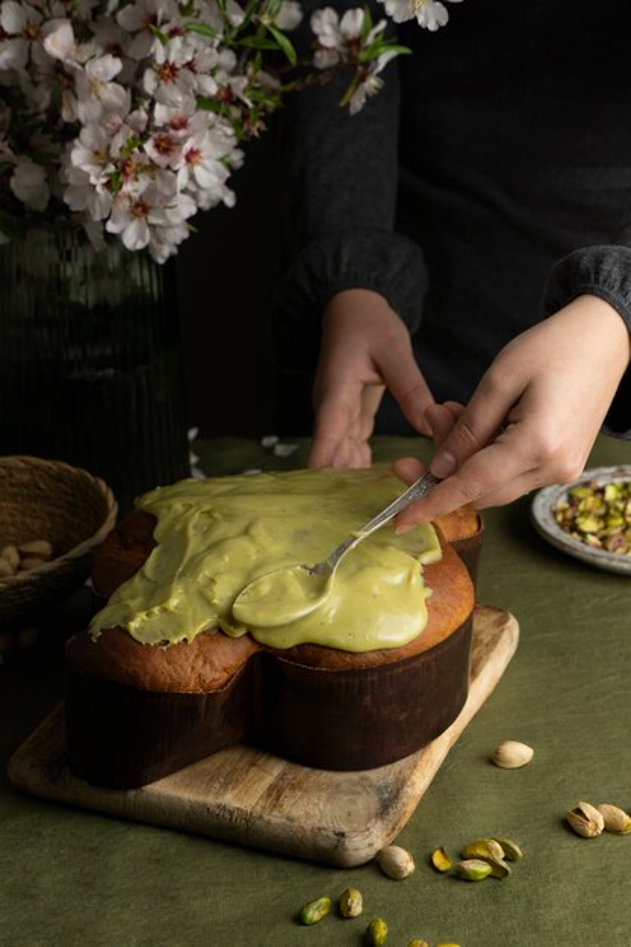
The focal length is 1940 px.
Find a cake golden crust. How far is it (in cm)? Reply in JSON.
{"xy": [262, 684], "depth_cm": 100.2}
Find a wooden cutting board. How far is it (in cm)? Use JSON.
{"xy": [277, 782], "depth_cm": 98.8}
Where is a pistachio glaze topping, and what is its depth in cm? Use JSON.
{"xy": [270, 540], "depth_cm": 103.0}
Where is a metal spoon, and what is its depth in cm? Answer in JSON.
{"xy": [312, 580], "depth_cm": 99.7}
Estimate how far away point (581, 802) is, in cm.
97.8
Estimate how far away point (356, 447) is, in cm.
127.3
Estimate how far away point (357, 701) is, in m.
0.983
